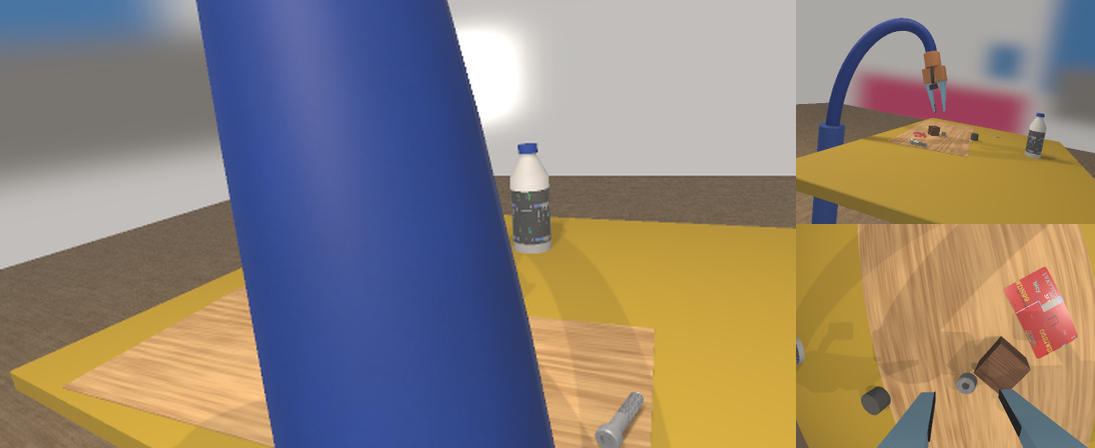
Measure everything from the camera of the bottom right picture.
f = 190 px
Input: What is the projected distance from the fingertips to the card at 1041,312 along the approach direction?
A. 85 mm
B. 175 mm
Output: A. 85 mm
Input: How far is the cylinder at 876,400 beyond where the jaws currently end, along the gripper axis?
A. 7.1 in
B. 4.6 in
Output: B. 4.6 in
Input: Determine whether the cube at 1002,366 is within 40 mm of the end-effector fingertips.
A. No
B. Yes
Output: A. No
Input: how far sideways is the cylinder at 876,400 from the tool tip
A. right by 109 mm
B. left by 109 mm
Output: B. left by 109 mm
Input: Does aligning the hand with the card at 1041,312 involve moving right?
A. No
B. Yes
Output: B. Yes
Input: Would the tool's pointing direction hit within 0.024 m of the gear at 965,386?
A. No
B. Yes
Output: A. No
